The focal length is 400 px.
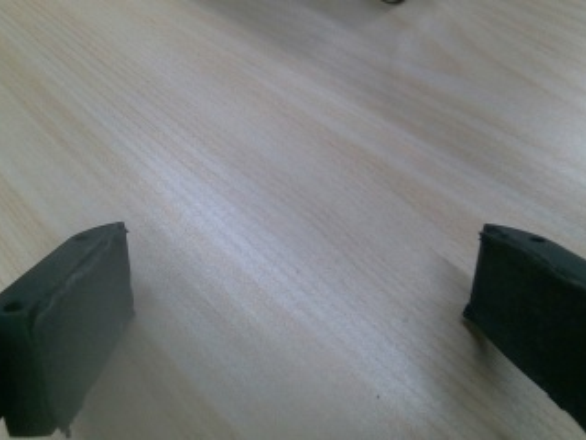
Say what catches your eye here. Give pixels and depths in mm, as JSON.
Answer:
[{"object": "bench", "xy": [290, 138], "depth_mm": 128}]

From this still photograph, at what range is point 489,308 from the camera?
0.281ft

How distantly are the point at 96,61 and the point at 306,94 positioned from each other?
3.06 inches

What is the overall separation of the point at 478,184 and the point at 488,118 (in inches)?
1.07

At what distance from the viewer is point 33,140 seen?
0.122m

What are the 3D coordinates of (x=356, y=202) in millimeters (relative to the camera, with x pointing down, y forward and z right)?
(-5, 118, 18)

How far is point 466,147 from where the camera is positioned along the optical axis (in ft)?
0.424

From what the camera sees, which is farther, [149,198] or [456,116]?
[456,116]

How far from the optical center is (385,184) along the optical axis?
0.122 meters

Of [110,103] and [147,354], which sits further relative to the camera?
[110,103]

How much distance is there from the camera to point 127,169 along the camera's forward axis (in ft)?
0.390

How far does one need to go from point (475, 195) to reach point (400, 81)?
1.90 inches

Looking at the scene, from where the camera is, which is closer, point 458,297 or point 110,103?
point 458,297

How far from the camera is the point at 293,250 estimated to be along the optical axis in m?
0.110

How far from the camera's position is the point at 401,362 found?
0.098 metres

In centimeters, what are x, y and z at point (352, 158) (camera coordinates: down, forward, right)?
(-1.9, 12.5, 1.8)

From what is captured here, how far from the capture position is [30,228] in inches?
4.25

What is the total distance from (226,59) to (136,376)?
10.8cm
